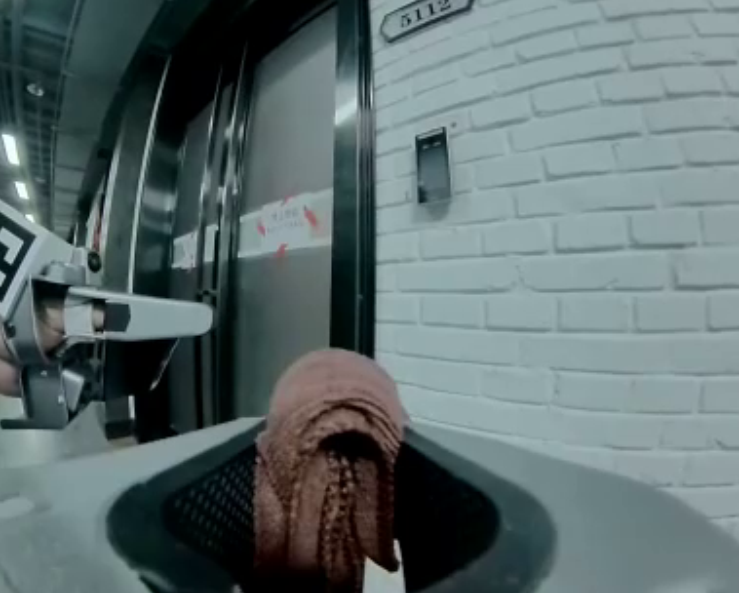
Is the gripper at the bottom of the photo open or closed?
It looks closed on something soft.
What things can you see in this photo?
There is a reddish-brown cloth, a white brick wall, a number sign, a dark wall-mounted device, metal-framed doors with red and white stickers, ceiling lights and part of another gripper device.
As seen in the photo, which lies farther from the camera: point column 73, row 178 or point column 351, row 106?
point column 73, row 178
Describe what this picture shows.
A gripper holds a bunched reddish-brown cloth in front of a white brick wall and dark-framed doors, with another gripper device at the left.
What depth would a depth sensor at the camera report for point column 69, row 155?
243.2cm
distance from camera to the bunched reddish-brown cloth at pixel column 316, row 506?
7.7cm
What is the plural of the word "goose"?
Geese
